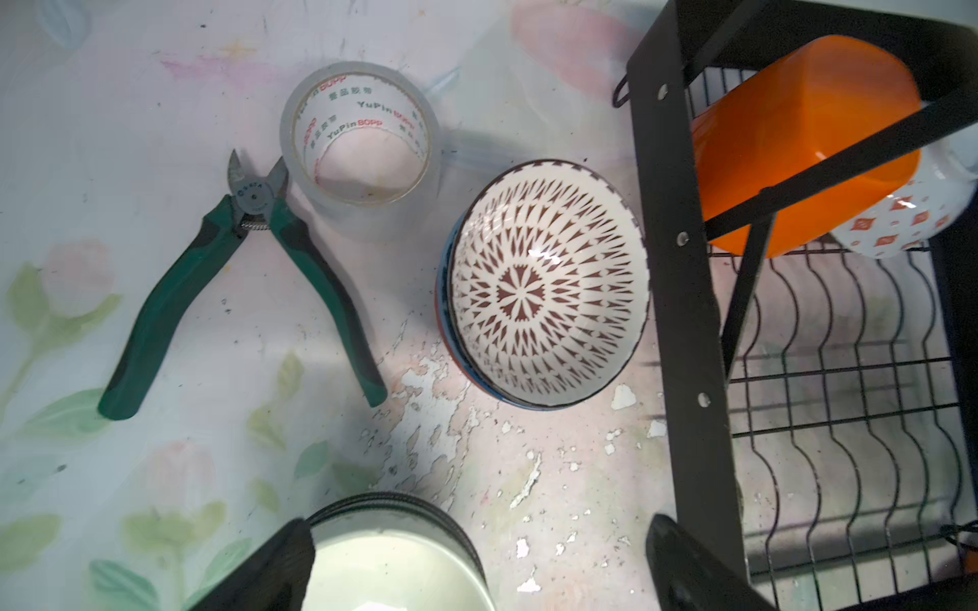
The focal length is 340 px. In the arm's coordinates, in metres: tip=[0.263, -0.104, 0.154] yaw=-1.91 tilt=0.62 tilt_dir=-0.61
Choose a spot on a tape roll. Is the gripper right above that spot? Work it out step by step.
Tape roll: at (351, 96)
Spot straight below the gripper: (432, 440)
Gap right in the picture ≈ -0.057 m
Gap up in the picture ≈ 0.211 m
Picture right, in the arm's axes = (cos(yaw), sin(yaw)) = (cos(-1.91), sin(-1.91)) = (-0.333, -0.943)
Picture up, in the arm's axes = (-sin(yaw), cos(yaw)) = (0.943, -0.333)
Move = gap right * picture right + gap up * picture up = -0.057 * (-0.333, -0.943) + 0.211 * (0.943, -0.333) = (0.218, -0.017) m
Target = tip + move = (0.263, -0.104) + (0.218, -0.017) = (0.481, -0.121) m
Distance to move = sqrt(0.218^2 + (-0.017)^2) = 0.219 m
Lined up (within 0.02 m)? 0.219 >= 0.02, so no
